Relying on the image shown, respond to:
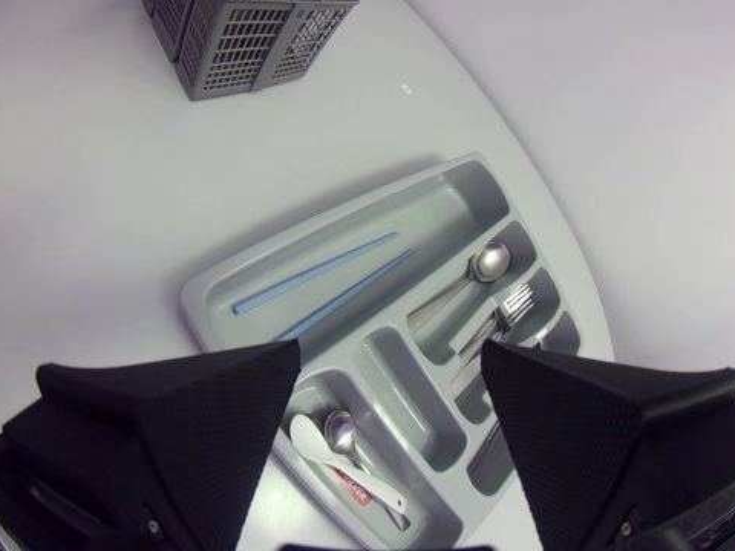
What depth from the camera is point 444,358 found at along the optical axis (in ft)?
0.892

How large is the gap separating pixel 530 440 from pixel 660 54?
69.9cm

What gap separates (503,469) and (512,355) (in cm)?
25.4

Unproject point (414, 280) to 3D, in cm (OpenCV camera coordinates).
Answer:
(3.9, 0.5, 28.9)

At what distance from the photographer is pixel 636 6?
1.094 ft

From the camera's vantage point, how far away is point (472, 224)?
0.414 metres

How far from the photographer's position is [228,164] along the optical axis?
0.887 feet

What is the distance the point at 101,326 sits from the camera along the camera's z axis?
0.589 feet

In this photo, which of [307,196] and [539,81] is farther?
[539,81]

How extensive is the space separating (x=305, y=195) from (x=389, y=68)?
30.2 cm

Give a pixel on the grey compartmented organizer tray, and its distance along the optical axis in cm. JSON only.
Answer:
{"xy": [412, 401], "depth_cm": 27.1}

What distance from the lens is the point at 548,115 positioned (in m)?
0.572

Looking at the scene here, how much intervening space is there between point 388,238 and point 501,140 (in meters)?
0.393

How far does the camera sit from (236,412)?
70 millimetres

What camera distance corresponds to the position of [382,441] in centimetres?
23.4

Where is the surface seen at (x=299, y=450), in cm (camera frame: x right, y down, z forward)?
(-4.6, 11.5, 20.5)

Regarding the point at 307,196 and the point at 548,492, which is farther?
the point at 307,196
